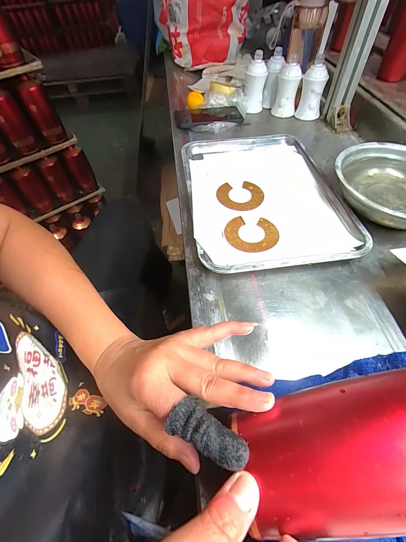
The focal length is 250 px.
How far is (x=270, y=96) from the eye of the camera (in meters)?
0.670

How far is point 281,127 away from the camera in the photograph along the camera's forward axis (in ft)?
2.133

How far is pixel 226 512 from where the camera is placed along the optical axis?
0.135m

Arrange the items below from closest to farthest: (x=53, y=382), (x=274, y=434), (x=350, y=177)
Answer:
(x=274, y=434) → (x=53, y=382) → (x=350, y=177)

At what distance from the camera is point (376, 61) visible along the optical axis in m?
0.746

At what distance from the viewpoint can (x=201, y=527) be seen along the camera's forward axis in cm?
13.1

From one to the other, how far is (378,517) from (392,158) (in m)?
0.532

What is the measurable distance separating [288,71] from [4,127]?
2.903 ft

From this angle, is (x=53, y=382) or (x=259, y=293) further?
(x=259, y=293)

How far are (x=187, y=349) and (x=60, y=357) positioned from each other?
15.9 centimetres

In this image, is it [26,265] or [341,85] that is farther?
[341,85]

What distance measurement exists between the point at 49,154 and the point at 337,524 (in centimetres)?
118.9

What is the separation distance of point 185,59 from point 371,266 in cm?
92.3

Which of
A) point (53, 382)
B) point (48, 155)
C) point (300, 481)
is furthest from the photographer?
point (48, 155)

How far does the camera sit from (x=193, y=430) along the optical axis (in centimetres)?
16.8

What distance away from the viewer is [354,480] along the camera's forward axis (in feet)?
0.495

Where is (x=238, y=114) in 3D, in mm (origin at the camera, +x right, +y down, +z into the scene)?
(95, -425, 685)

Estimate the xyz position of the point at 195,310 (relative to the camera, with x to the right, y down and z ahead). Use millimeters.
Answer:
(-9, 51, 321)

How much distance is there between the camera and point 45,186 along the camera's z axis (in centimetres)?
101.2

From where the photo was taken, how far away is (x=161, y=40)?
40.04 inches

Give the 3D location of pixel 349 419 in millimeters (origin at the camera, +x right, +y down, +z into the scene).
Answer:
(95, 96, 164)

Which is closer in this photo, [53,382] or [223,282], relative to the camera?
[53,382]

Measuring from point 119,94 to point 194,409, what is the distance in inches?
112.85
